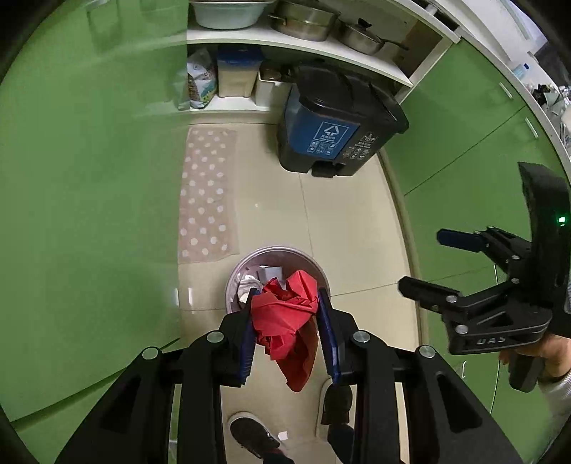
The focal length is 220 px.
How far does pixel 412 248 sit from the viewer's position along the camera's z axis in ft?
2.79

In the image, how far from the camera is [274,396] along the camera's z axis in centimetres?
59.7

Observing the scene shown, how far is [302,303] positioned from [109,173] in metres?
0.27

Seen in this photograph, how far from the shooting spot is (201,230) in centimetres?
69.4

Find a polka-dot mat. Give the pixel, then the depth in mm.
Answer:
(209, 194), 736 mm

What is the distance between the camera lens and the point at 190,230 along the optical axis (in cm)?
68.3

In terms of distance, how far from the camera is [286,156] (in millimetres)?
782

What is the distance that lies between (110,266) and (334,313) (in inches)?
10.33

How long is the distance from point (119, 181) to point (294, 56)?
0.84 m

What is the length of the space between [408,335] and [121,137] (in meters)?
1.08

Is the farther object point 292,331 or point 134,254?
point 134,254

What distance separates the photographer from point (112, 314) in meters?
0.19

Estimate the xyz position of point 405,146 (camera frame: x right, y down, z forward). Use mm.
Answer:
(530, -429, 816)

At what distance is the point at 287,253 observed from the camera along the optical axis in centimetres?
44.7

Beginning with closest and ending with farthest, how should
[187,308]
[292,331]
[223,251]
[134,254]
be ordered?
1. [292,331]
2. [134,254]
3. [187,308]
4. [223,251]

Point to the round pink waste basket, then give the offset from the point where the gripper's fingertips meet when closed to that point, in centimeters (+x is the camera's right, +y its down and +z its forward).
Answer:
[237, 271], offset (-9.7, 2.3, 28.9)

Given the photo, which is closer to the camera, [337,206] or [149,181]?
[149,181]

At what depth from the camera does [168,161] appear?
0.50 meters

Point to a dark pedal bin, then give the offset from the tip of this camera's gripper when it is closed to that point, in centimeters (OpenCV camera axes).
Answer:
(335, 131), offset (15.1, -37.8, 48.4)

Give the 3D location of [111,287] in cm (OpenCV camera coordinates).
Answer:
(-21.5, 5.5, 20.1)

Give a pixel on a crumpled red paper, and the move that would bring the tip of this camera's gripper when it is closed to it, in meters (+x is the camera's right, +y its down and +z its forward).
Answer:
[287,323], offset (0.000, 0.002, -0.036)
